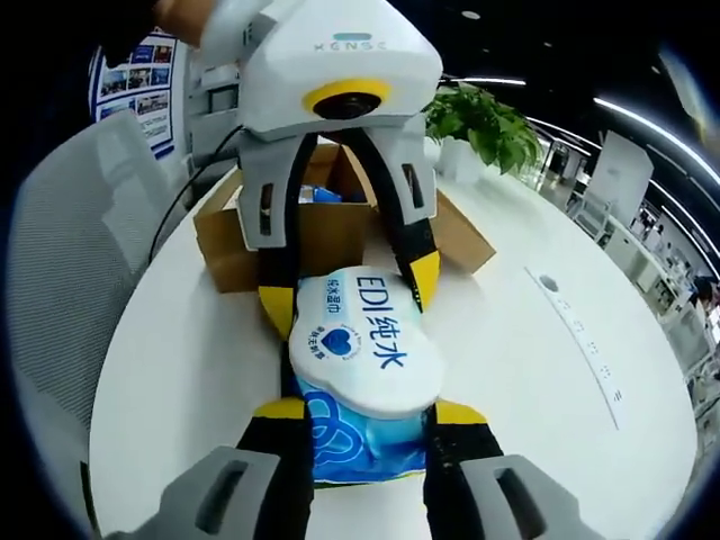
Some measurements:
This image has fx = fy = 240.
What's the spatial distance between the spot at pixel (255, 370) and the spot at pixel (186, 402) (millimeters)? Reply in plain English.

It's about 69 mm.

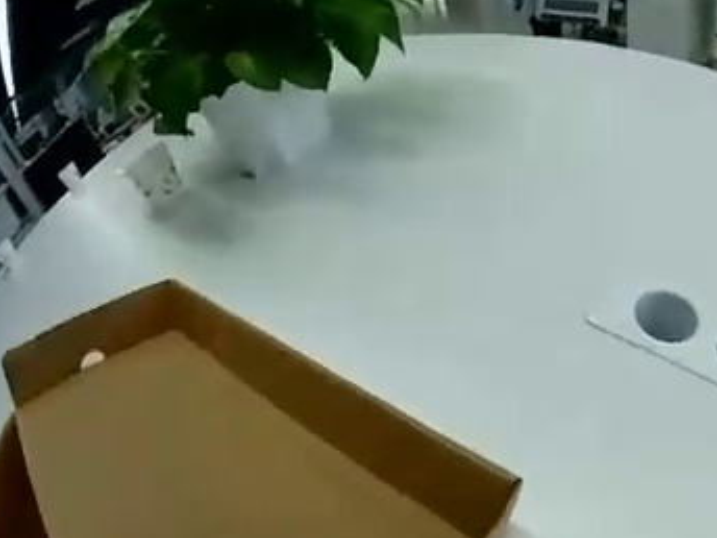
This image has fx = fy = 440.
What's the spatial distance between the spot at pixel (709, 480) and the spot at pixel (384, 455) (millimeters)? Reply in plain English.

It's about 161 mm.

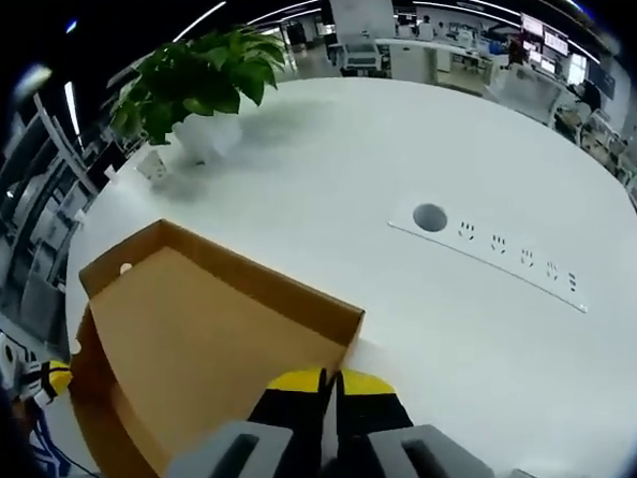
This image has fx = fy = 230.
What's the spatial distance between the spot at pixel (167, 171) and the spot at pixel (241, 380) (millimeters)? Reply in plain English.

It's about 612 mm.

